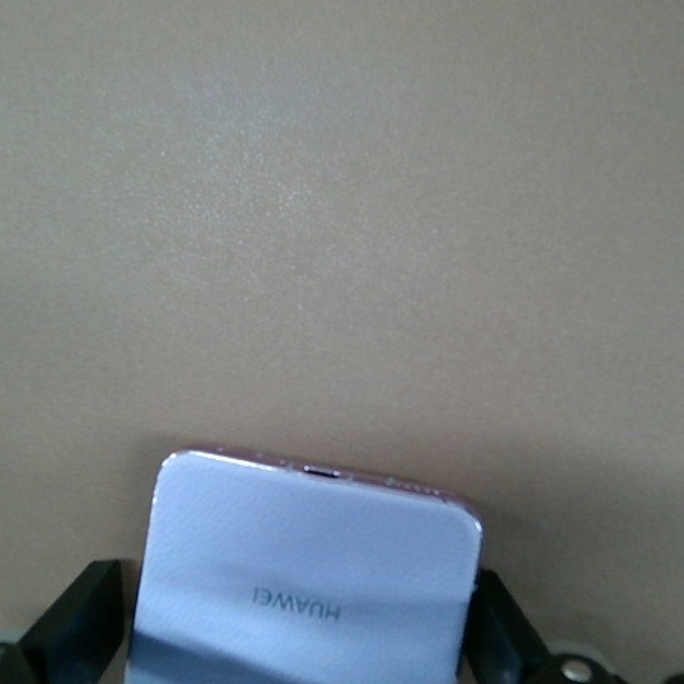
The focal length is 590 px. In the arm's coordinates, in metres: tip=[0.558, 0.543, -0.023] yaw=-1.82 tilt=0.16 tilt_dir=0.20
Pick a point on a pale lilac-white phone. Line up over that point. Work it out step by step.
Pale lilac-white phone: at (306, 589)
Spot straight below the gripper: (299, 578)
Gap right in the image ≈ 0.006 m
Gap up in the image ≈ 0.010 m
Image right, in the arm's axes = (cos(yaw), sin(yaw)) = (cos(-1.82), sin(-1.82)) = (-0.247, -0.969)
Image up, in the arm's axes = (-sin(yaw), cos(yaw)) = (0.969, -0.247)
Move = gap right · image right + gap up · image up = 0.006 · (-0.247, -0.969) + 0.010 · (0.969, -0.247) = (0.008, -0.008) m
New position = tip + move = (0.558, 0.543) + (0.008, -0.008) = (0.566, 0.535) m
Distance to move = √(0.008² + (-0.008)²) = 0.011 m
Lined up to begin with (within 0.02 m)? 0.011 < 0.02, so yes
